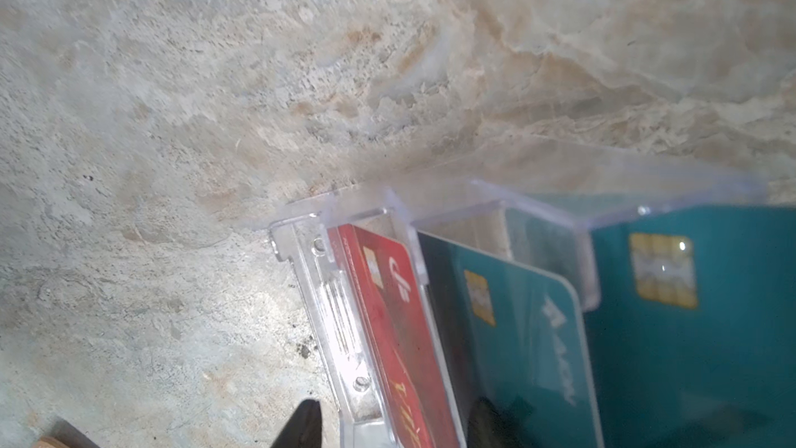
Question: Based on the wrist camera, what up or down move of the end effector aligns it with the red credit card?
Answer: 30 mm up

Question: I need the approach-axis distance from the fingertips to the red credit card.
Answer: 23 mm

